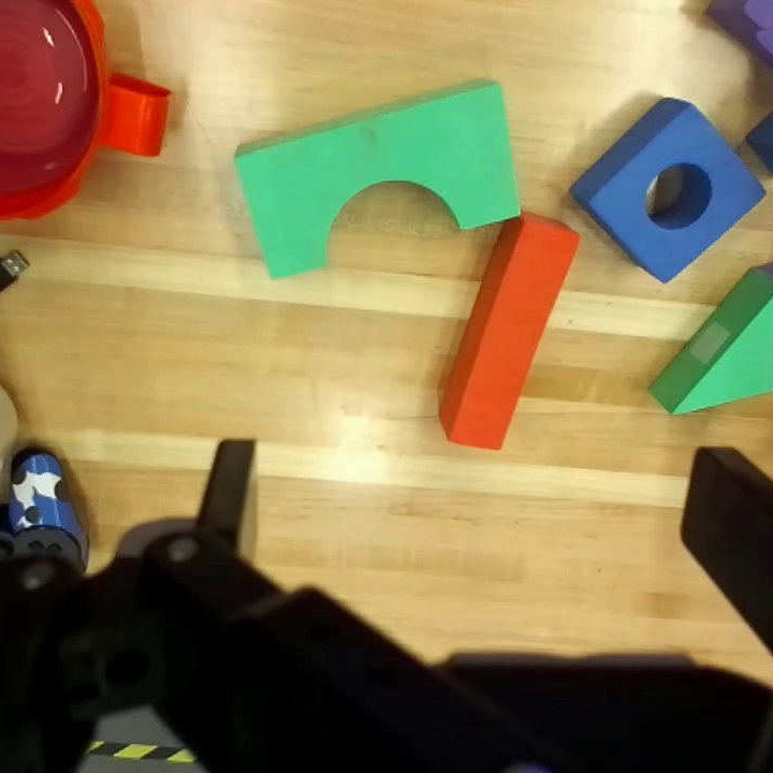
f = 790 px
Which way in the image, up or down, should the robot move the red bar block at x=509, y=334 to put it at the green arch block at x=382, y=160? up
Moving the red bar block at x=509, y=334 horizontally to reach the green arch block at x=382, y=160: right or left? left
To reach the green triangle at x=733, y=349, which vertical direction in the picture must the green arch block at x=382, y=160 travel? down
